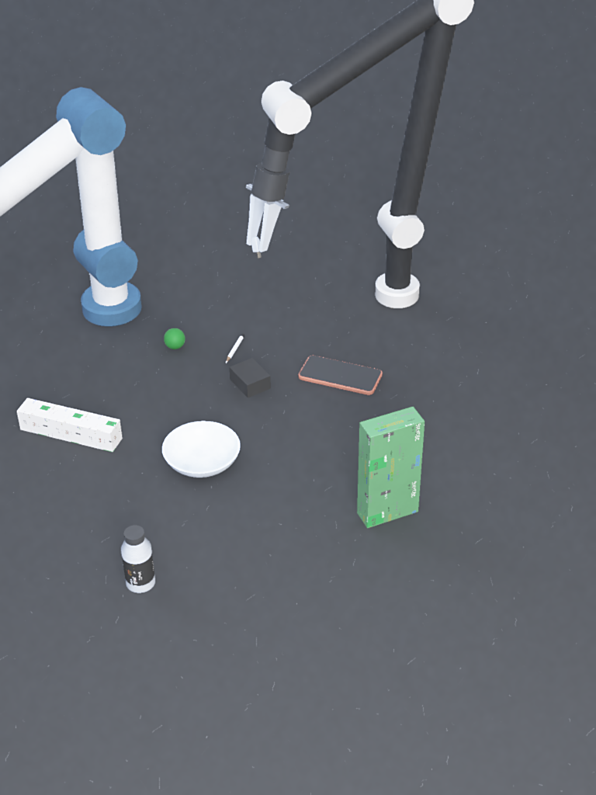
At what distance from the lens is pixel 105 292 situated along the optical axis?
2414 millimetres

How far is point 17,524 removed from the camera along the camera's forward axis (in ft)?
6.671

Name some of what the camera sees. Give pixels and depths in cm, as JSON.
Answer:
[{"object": "bowl", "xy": [201, 449], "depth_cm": 216.1}, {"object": "phone", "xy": [341, 375], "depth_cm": 230.5}]

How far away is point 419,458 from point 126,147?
4.486ft

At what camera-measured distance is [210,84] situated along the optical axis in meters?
3.237

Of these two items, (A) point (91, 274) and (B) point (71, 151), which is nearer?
(B) point (71, 151)

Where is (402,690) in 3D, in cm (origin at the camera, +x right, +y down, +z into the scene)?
(14.8, 41.4, 177.5)

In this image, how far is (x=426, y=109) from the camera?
2.230 metres

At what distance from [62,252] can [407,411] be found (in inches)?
40.27

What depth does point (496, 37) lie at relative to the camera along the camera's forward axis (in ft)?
11.269

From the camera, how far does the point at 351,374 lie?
2306mm

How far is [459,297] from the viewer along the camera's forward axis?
98.52 inches

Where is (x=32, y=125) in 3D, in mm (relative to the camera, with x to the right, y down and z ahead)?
(-649, -667, 3076)

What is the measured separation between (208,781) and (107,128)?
1.132 metres

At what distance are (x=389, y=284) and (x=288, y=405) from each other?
374 millimetres

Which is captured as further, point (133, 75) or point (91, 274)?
point (133, 75)

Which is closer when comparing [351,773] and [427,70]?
[351,773]

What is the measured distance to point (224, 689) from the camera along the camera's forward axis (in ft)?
5.837
